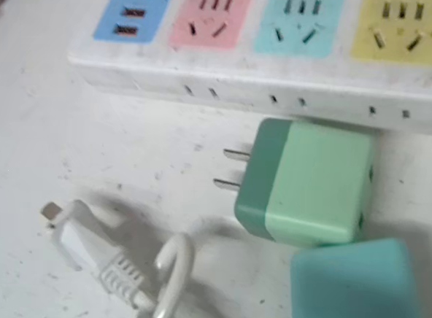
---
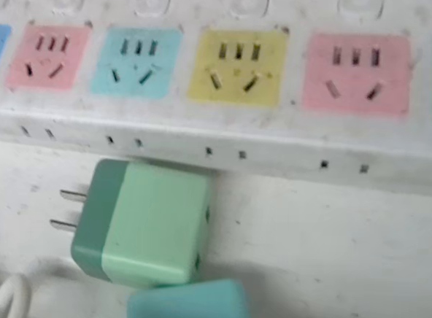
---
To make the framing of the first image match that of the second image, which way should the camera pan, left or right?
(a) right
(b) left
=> a
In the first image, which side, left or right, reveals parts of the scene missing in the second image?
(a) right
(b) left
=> b
